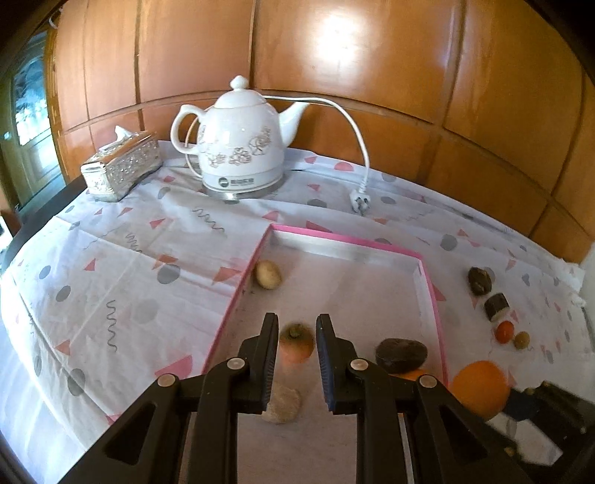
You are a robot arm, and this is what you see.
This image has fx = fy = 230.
Along the camera's viewing axis, point <142, 225> is 29 cm out.
From where the picture was taken, point <250, 152> is about 30 cm away.
distance from point <348, 312> to point <250, 152> is roughly 25 cm
Point <216, 153> sits deeper in the scene than point <408, 292>, by 6 cm.
Point <421, 314> and point <265, 121> differ in depth, and the closer of them is point <421, 314>.
The camera is separated from point <348, 312> by 21 cm.
